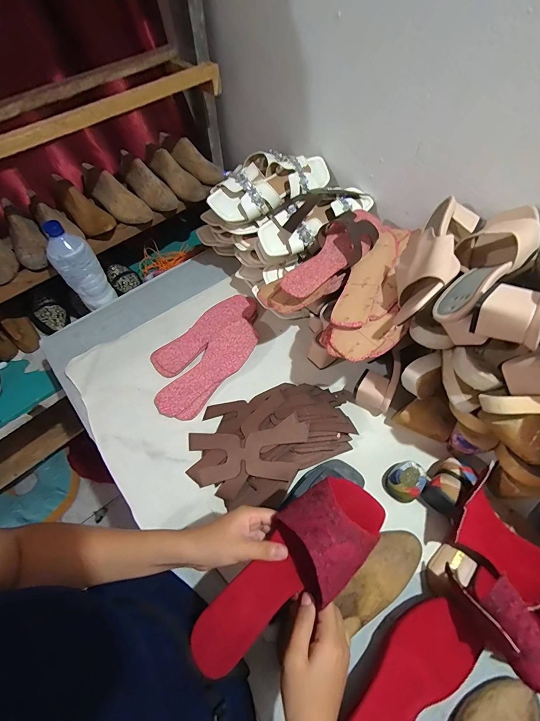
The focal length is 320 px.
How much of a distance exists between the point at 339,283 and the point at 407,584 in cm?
47.5

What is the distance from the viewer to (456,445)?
50.6cm

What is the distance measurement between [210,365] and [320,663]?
0.461 m

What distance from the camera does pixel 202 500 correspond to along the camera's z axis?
0.523 m

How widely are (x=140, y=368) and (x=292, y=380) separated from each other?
0.310 metres

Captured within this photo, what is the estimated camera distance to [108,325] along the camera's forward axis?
707 mm

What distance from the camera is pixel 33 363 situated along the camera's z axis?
852 mm

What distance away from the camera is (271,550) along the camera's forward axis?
353mm

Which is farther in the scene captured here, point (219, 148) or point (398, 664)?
point (219, 148)

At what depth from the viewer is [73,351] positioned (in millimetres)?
680

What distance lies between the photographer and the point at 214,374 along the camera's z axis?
620 mm

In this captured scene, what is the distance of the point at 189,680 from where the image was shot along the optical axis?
32.0 cm

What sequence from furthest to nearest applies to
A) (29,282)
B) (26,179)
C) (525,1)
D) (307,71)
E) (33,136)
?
1. (26,179)
2. (29,282)
3. (307,71)
4. (33,136)
5. (525,1)

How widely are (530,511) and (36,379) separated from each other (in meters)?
1.086

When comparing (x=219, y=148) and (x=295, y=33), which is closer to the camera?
(x=295, y=33)

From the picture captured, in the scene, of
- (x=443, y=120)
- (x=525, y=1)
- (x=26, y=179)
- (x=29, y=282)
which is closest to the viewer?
(x=525, y=1)

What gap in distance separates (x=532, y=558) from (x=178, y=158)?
1.105 m

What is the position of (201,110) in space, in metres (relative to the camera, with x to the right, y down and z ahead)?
(-0.177, -0.649, 0.828)

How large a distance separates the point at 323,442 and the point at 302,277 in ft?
0.910

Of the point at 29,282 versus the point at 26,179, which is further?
the point at 26,179

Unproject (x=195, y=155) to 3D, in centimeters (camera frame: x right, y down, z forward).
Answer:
(-20.2, -55.7, 86.9)

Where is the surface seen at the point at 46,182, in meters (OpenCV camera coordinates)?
(-0.637, -0.506, 0.908)

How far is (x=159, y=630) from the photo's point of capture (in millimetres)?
334
